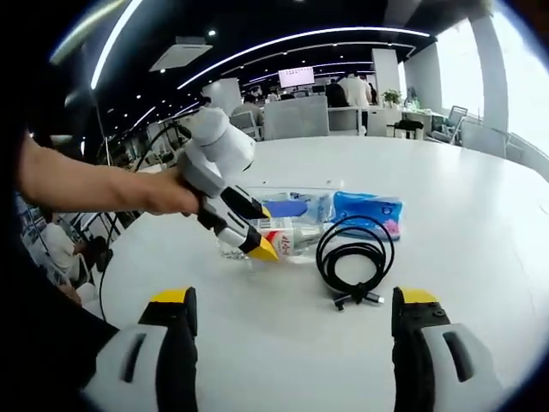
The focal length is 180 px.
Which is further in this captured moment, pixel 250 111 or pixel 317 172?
pixel 250 111

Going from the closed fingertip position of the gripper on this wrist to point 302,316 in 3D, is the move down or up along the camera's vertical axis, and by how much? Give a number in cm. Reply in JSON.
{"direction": "down", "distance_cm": 9.0}

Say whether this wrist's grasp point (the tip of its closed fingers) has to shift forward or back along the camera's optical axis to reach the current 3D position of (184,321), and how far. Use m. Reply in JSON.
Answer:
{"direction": "back", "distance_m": 0.067}

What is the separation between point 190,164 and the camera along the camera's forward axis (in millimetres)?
148

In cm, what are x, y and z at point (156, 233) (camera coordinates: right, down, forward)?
(-41.6, 7.2, 44.7)

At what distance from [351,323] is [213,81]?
20.602 ft

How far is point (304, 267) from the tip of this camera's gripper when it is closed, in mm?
165

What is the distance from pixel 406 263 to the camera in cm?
24.9

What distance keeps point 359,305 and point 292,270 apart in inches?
4.78

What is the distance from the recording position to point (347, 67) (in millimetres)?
4256

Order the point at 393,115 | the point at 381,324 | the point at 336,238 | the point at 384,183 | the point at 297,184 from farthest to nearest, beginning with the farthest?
the point at 393,115, the point at 297,184, the point at 384,183, the point at 336,238, the point at 381,324

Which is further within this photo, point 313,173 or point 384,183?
point 313,173

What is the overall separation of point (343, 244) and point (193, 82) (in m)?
6.45

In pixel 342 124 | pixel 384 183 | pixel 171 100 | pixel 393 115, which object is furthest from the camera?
pixel 171 100

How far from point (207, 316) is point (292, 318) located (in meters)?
0.14

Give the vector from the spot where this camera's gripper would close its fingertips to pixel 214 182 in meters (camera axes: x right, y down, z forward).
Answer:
(-0.085, -0.082, 0.036)

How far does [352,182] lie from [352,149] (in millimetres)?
320

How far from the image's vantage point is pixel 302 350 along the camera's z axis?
176 millimetres

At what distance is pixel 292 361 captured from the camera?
0.17 meters

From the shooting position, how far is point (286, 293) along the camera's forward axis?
0.25 m

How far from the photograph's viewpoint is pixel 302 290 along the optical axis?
25.2 centimetres

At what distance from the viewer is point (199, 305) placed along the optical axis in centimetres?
24.4

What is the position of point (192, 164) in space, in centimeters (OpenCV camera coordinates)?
(-9.2, -4.2, 14.8)

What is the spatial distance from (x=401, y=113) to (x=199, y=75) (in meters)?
5.17

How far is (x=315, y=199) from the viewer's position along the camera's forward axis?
0.41 metres

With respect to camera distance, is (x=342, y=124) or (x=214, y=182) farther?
(x=342, y=124)

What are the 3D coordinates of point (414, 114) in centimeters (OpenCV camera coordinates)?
(211.1, -162.3, 225.7)
